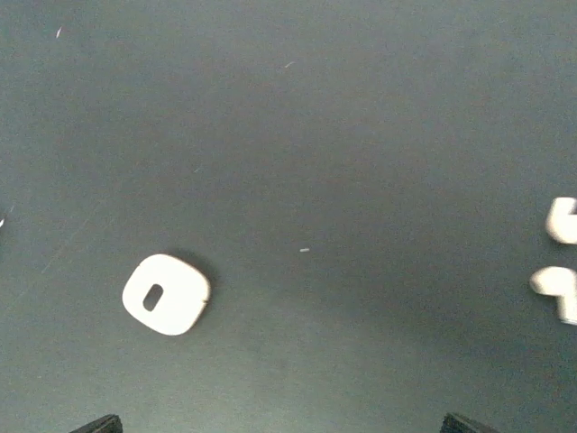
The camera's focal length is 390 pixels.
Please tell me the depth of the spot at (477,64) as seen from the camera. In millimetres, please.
308 mm, roughly.
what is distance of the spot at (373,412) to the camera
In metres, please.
That's 0.220 m.
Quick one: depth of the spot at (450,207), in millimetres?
Roughly 263 mm.
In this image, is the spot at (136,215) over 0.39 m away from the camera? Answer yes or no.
No.
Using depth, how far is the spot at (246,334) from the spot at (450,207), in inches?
Roughly 6.2 in.
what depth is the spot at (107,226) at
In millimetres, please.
About 296 mm from the camera.
